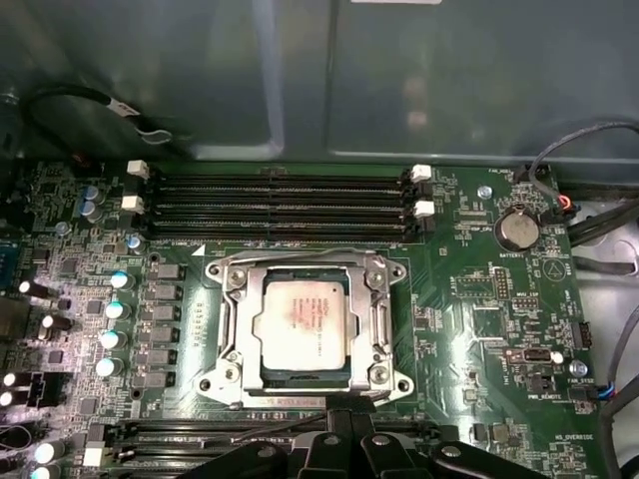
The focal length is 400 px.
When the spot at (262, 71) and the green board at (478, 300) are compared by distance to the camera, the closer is the spot at (262, 71).
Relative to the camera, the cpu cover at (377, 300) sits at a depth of twenty centimetres.
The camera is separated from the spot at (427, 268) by twenty-one centimetres.
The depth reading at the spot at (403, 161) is twenty-two centimetres.
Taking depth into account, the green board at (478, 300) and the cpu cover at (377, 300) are five centimetres apart.
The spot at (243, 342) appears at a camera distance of nineteen centimetres.
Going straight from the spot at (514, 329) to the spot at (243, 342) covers fourteen centimetres.
